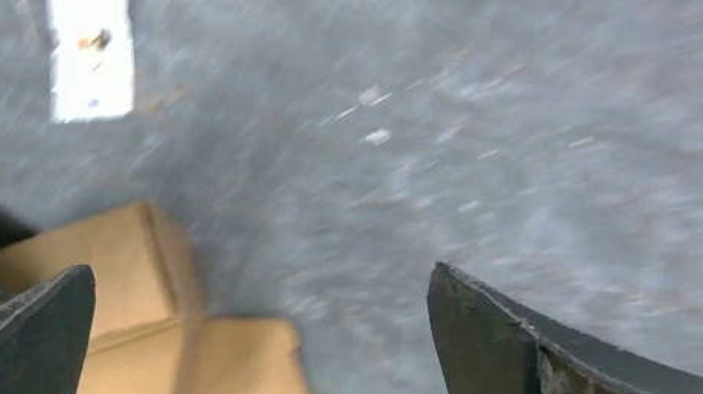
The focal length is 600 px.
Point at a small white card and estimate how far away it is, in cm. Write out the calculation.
Location: (93, 60)
Edges: (52, 54), (133, 50)
Size in the image = √((133 - 52)² + (54 - 50)²) = 81 px
Actual size ≈ 4.8 cm
Depth = focal length × actual size / size in the image = 600 × 4.8 / 81 = 35.6 cm
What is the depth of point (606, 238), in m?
0.329
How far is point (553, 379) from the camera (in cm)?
8.7
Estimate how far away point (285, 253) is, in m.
0.331
